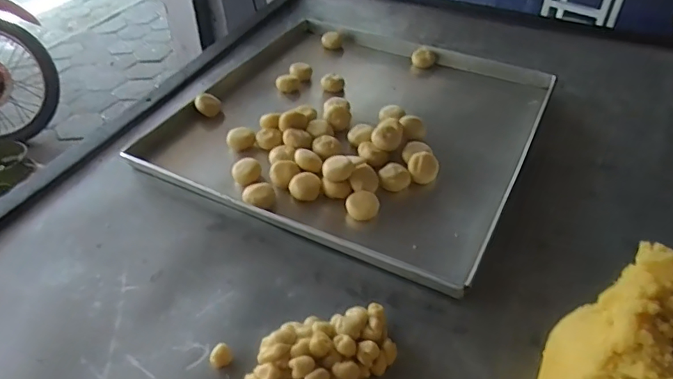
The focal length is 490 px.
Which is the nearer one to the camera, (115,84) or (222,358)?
(222,358)

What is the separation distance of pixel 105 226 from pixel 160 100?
0.930 feet

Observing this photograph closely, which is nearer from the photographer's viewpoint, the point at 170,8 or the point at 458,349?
the point at 458,349

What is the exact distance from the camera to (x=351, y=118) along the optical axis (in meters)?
0.76

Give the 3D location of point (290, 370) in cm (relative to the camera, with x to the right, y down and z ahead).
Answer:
(-4.3, 16.7, 44.8)

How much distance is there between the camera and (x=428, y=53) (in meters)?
0.89

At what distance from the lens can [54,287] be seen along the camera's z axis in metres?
0.54

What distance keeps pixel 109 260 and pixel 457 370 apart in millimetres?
412

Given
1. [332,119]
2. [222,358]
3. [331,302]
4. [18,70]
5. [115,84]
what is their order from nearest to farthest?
[222,358], [331,302], [332,119], [18,70], [115,84]

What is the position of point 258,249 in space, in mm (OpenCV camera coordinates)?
(-94, 72, 586)

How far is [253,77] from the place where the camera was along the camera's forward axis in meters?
0.86

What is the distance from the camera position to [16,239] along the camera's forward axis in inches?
23.50

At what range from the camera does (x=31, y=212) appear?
0.63m

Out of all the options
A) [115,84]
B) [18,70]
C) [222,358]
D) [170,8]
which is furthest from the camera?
[115,84]

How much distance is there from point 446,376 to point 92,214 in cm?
47.7

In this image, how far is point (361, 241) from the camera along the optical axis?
60.2cm

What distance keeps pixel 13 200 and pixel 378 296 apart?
49.4 centimetres

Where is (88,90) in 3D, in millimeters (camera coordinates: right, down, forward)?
(-1154, -460, 2259)

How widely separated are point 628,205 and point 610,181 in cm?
4.3

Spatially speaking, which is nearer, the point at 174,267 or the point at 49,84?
the point at 174,267

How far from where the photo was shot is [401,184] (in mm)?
644

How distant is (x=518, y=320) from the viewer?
1.682 feet

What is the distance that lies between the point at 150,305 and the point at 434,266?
1.039 feet
